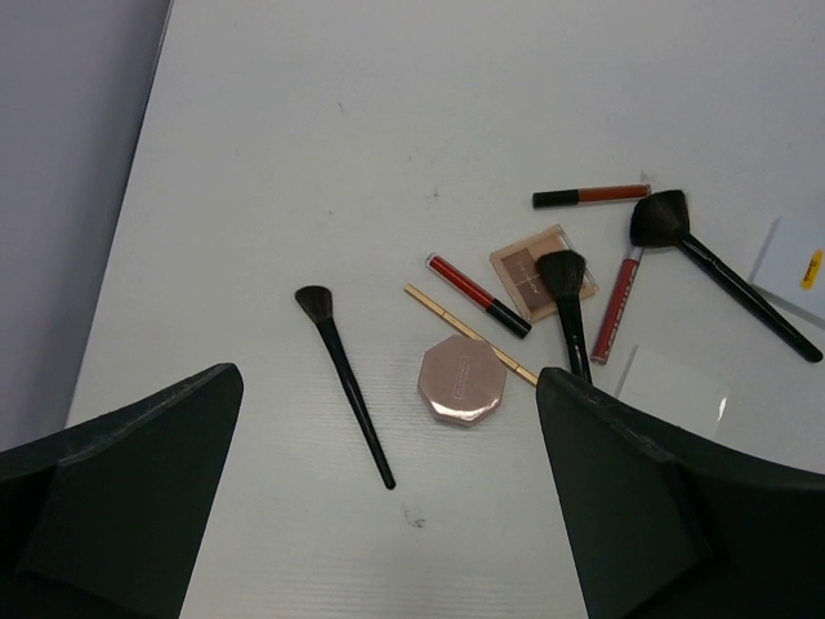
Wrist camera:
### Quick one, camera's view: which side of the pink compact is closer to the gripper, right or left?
Left

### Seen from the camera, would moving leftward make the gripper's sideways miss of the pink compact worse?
Yes

